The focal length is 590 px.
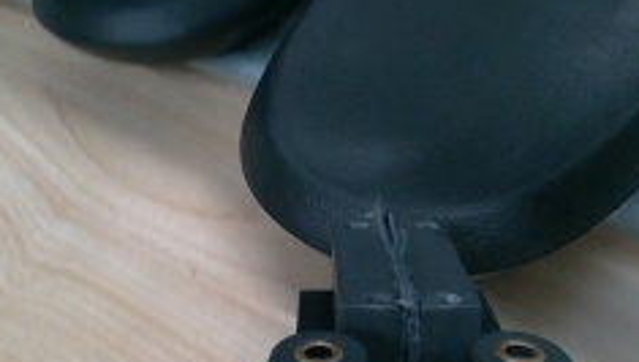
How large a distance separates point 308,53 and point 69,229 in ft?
0.281

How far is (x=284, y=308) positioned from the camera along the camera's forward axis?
5.69 inches

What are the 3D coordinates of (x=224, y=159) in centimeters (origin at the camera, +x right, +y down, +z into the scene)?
(-2.8, -0.6, 17.5)

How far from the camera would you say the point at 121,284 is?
0.518ft

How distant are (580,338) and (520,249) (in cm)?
4.5

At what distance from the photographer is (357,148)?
122 mm

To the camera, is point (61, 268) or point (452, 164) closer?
point (452, 164)

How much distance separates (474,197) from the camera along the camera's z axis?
0.324ft

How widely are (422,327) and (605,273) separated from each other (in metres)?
0.078

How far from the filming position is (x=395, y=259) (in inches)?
3.43

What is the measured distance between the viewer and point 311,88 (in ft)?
0.471

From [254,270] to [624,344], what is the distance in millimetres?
88

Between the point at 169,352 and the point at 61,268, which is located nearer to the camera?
the point at 169,352

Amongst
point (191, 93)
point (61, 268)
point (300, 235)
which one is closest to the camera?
point (300, 235)

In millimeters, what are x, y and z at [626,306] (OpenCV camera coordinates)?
(69, 28, 128)

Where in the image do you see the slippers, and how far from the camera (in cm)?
(520, 66), 11.8 cm

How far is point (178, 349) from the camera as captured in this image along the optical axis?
0.473 ft

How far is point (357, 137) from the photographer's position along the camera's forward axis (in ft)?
0.408
